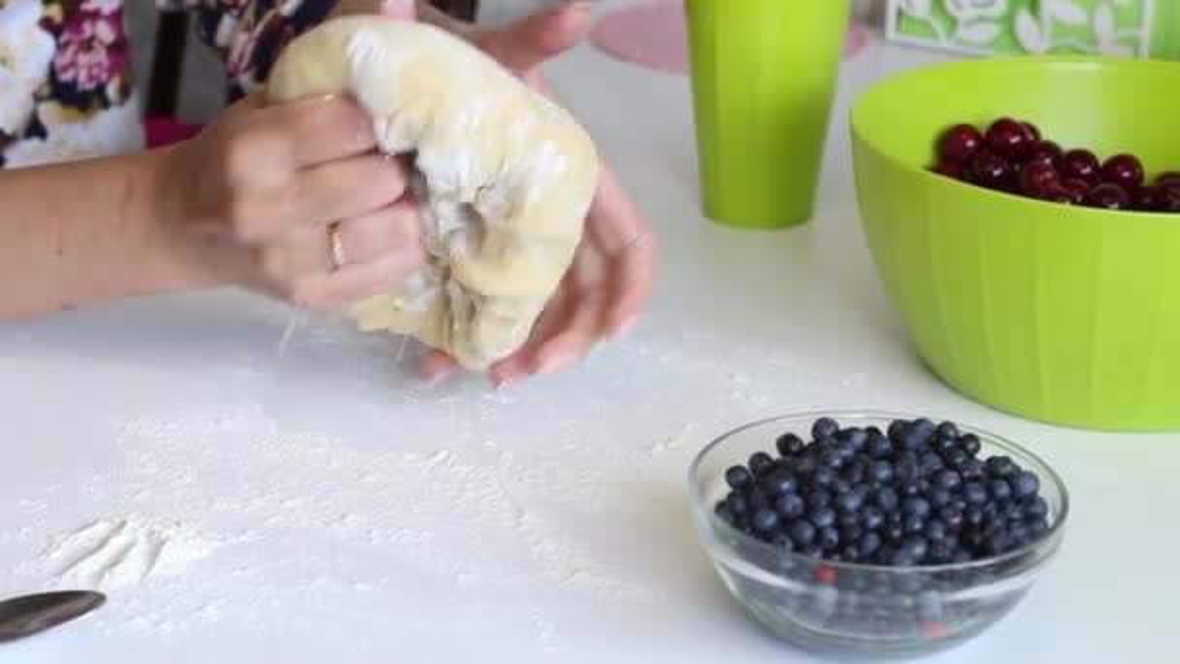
Query: For this image, determine the depth of the pile of blueberries at (885, 496).
Result: 96.2 centimeters
Query: Tell me whether the bowl rim at (847, 565) is closer to the camera than point (701, 32).
Result: yes
Query: Give me the direct distance from the pile of blueberries at (885, 496) to point (858, 367).
Result: 23.7 centimeters
Query: Is point (858, 367) in excess of 80 centimeters from the lens?
Result: yes
Query: Distance between point (216, 492) and the bowl rim at (847, 565) please
Result: 29.5 centimeters
